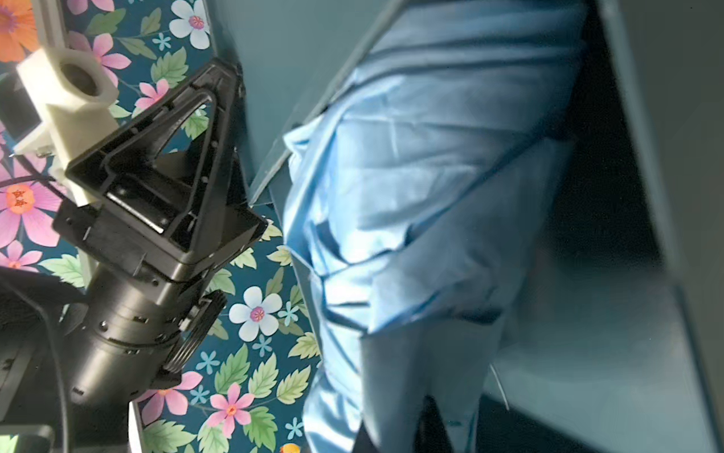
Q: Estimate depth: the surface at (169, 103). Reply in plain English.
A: The depth is 174 mm.
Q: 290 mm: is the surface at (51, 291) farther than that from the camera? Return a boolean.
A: False
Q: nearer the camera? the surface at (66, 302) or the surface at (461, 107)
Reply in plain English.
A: I'd say the surface at (461, 107).
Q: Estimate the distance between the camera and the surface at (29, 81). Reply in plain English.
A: Looks like 189 mm.
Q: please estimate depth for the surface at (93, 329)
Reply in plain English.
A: 217 mm from the camera.
